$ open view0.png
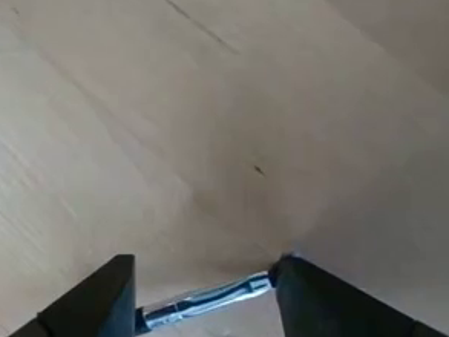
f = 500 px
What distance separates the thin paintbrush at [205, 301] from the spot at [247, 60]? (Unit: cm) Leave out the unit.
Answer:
5.7
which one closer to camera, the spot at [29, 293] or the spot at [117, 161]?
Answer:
spot at [117, 161]
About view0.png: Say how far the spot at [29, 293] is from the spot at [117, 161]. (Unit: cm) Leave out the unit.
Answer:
5.5
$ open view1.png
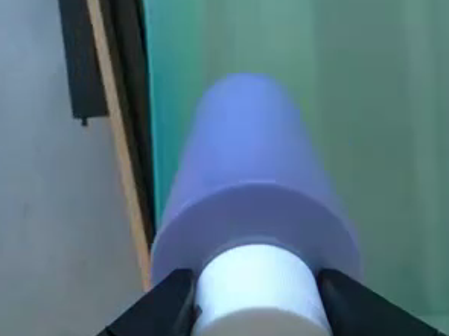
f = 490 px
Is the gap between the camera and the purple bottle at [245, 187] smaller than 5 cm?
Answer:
No
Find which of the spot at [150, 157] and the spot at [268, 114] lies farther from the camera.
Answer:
spot at [150, 157]
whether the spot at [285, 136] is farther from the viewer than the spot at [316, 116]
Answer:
No
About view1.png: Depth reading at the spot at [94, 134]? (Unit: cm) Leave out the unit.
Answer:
125.8
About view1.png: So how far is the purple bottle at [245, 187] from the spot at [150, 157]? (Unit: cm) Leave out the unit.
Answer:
20.7
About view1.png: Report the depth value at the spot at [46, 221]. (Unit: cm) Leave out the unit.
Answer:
133.7
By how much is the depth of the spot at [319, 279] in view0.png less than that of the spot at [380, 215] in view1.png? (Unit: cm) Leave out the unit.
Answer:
19.7
